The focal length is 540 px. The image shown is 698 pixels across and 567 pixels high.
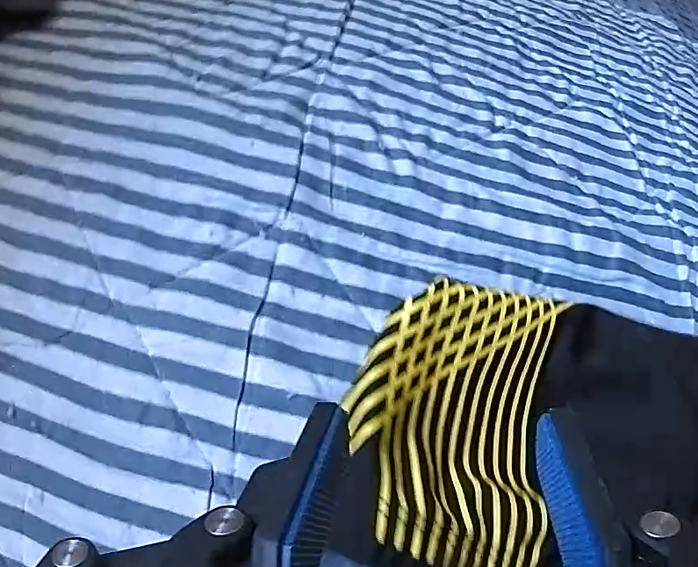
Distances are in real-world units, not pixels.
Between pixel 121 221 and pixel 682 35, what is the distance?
77.5 cm

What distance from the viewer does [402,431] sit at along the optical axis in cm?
18.8

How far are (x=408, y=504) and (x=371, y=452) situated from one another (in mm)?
23

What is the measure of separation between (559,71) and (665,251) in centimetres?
20.6

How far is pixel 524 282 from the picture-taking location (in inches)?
11.35

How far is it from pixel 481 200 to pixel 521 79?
0.562 ft

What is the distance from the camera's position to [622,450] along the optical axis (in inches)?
8.18

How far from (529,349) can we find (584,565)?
153 mm

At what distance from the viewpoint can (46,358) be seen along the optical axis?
21.0 centimetres

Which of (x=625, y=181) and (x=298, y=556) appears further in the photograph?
(x=625, y=181)

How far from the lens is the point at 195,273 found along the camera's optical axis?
9.81 inches

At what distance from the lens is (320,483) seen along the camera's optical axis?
0.294 feet

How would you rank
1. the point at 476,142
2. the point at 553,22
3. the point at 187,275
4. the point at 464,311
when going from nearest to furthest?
the point at 464,311, the point at 187,275, the point at 476,142, the point at 553,22

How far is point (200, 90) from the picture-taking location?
1.027 ft

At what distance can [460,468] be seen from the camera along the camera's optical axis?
18.9 cm

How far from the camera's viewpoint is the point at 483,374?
0.206 metres

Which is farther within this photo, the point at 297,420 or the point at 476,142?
the point at 476,142

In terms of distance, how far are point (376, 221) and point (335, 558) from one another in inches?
6.79

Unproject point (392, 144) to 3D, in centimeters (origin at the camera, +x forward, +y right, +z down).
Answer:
(32.6, 2.5, -8.5)

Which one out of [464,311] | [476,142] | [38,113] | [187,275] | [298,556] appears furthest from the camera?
[476,142]

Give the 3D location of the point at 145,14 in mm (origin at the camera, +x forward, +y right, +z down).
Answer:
(353, -161, -198)

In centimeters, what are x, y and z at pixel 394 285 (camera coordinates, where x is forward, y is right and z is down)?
(26.9, 2.3, 0.1)
